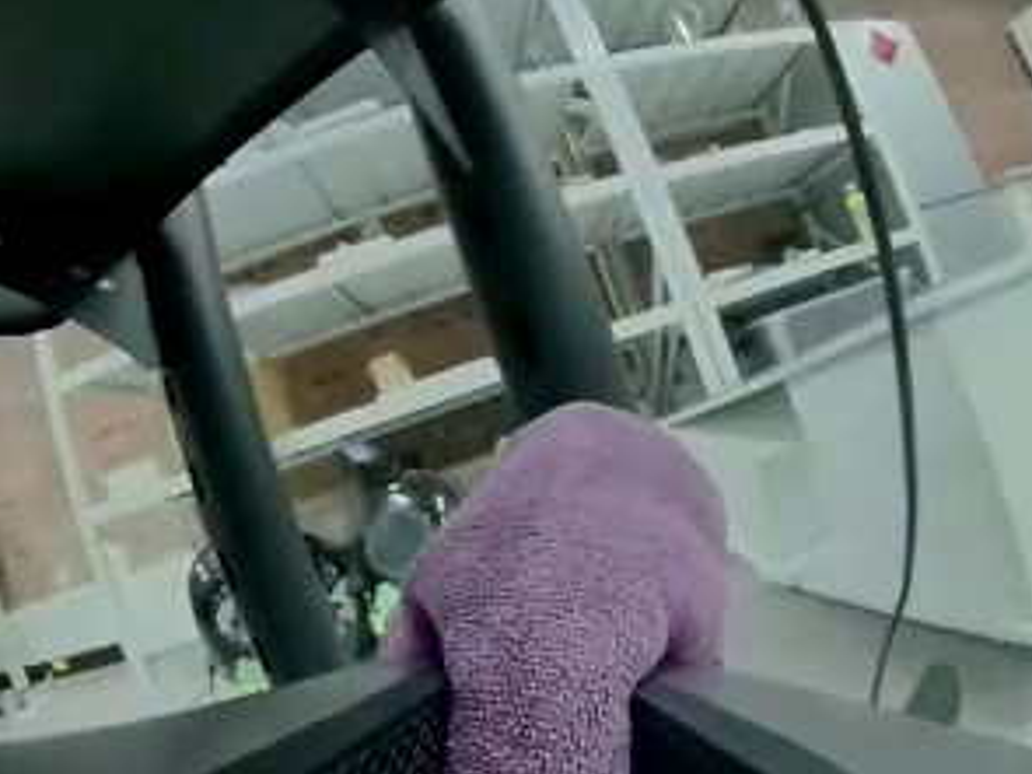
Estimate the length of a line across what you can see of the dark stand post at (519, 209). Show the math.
True size: about 4.3 cm
Opposite edges: (454, 234), (556, 196)
Apparent size = sqrt((556 - 454)^2 + (234 - 196)^2) = 109 px
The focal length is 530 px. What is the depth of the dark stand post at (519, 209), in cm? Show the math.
Depth = focal length * true size / apparent size = 530 * 4.3 / 109 = 20.9 cm
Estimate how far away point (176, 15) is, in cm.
14.0
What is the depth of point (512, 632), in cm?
8.4
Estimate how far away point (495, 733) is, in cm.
7.7
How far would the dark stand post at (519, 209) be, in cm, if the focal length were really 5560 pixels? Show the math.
Depth = focal length * true size / apparent size = 5560 * 4.3 / 109 = 219.3 cm
